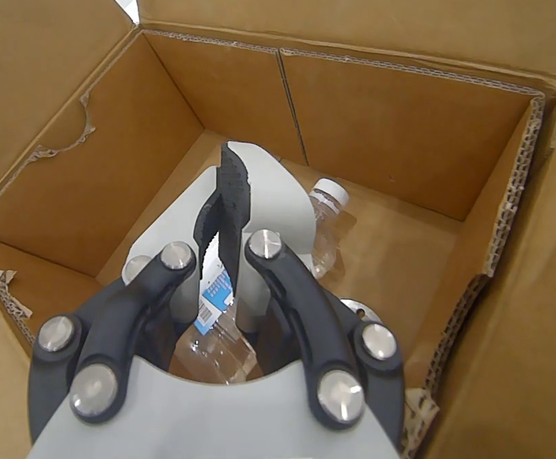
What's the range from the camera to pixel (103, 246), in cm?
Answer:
33.7 cm from the camera.
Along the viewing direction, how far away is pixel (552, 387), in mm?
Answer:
It's 94 mm away.
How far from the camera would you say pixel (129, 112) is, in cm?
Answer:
The camera is 29.0 cm from pixel (129, 112).
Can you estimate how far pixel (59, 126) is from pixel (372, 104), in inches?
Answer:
It comes to 9.7 in.
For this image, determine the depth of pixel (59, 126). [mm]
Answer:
Estimated at 240 mm.
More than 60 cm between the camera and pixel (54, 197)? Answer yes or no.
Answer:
no
